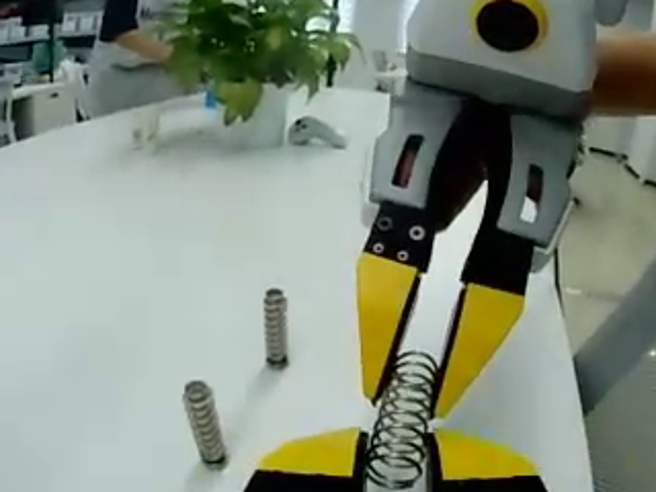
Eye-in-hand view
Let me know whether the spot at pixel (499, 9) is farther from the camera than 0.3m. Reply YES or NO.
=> NO
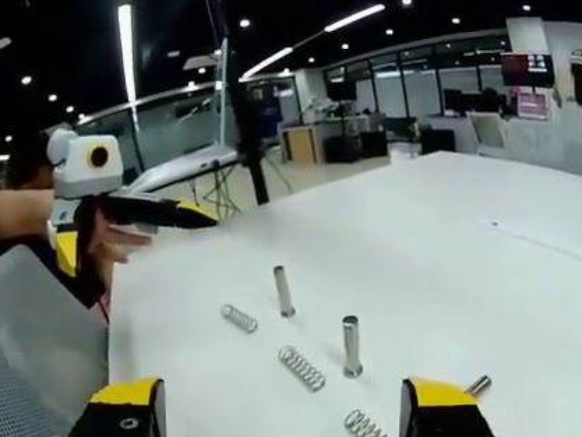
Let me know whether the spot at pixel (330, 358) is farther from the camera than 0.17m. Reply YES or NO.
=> YES
